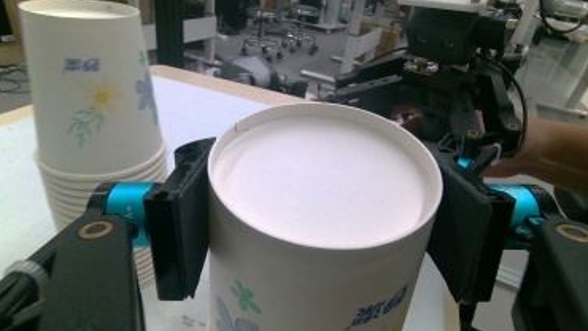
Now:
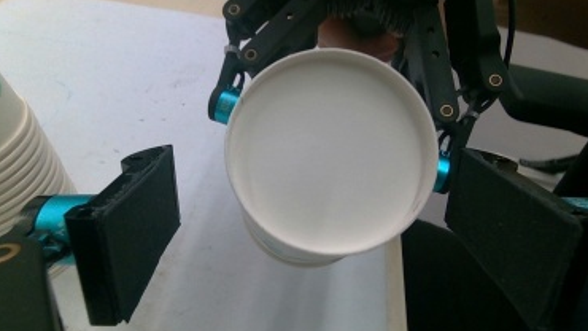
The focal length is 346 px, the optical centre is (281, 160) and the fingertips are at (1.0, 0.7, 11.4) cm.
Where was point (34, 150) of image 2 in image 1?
[159, 174]
